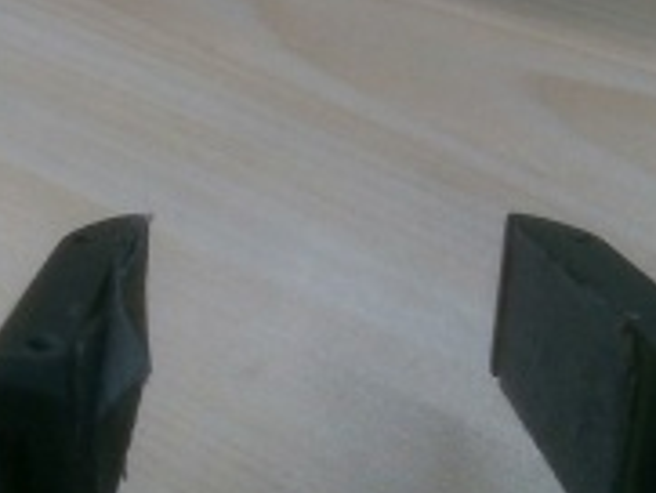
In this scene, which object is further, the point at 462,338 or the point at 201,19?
the point at 201,19

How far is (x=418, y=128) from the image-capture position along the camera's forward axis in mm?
167

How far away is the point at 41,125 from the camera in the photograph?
172 millimetres

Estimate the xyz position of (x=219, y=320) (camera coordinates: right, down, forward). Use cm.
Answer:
(-2.1, 1.4, 15.1)

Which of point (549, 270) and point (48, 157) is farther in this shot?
point (48, 157)

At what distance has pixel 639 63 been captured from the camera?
0.17 m

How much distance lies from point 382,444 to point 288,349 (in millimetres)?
24

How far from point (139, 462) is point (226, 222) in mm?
50

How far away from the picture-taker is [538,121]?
0.17 meters

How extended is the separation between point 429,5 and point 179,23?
58 millimetres

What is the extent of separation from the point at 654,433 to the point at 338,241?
88 millimetres

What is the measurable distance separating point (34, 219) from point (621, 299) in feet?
0.40

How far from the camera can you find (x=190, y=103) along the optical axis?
0.17 meters

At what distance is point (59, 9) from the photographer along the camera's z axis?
0.609ft

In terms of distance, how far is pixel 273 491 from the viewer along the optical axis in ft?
0.45

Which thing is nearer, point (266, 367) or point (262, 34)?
point (266, 367)

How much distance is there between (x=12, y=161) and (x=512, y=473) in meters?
0.12

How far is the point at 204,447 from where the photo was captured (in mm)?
141

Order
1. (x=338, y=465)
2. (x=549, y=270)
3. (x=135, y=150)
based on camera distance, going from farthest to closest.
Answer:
(x=135, y=150), (x=338, y=465), (x=549, y=270)

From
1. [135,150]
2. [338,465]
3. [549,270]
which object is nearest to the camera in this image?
[549,270]

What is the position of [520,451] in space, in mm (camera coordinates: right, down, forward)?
(32, 35, 140)

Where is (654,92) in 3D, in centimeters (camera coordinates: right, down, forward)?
(6.7, -3.2, 16.9)

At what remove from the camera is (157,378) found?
0.480ft
